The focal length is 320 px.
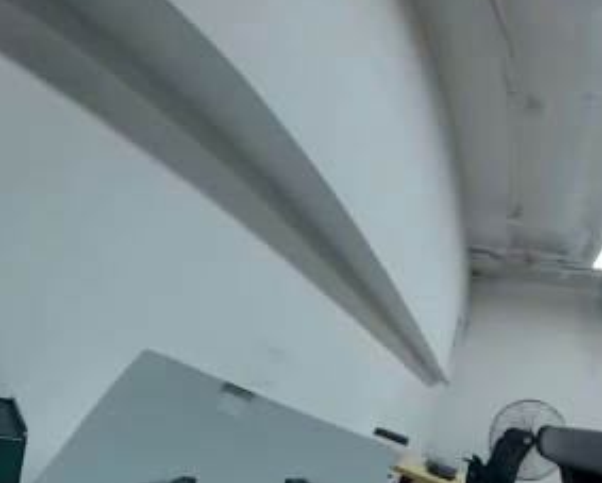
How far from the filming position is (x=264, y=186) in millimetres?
890

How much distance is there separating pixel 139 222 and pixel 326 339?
0.86 metres

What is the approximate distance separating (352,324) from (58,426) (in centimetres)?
120.8

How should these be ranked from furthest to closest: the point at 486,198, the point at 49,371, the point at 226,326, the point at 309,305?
the point at 486,198
the point at 309,305
the point at 226,326
the point at 49,371

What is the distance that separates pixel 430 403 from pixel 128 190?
3899mm

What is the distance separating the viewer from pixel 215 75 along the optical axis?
58.9 centimetres

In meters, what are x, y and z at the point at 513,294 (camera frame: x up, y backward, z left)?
(-0.576, -4.053, -2.875)

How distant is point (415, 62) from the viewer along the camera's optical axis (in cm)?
169.6

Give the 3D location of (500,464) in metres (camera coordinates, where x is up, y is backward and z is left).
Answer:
(-2.170, -2.676, -2.241)

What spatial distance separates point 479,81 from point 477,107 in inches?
8.71

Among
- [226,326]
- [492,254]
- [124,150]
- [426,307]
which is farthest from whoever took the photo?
[492,254]

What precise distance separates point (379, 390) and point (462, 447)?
8.662 ft

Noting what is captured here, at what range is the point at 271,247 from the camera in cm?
91.0

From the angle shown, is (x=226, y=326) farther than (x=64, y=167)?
Yes

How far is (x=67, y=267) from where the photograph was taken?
0.44 metres

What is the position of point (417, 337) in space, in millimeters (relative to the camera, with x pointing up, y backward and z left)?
(-592, -2022, -778)

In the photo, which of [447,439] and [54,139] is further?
[447,439]

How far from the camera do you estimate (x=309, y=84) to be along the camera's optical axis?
778mm

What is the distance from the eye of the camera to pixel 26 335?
372mm

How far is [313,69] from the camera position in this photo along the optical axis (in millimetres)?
798

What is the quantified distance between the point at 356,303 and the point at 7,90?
1367 millimetres

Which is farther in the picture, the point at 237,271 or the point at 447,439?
the point at 447,439

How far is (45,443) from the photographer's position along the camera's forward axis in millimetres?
359
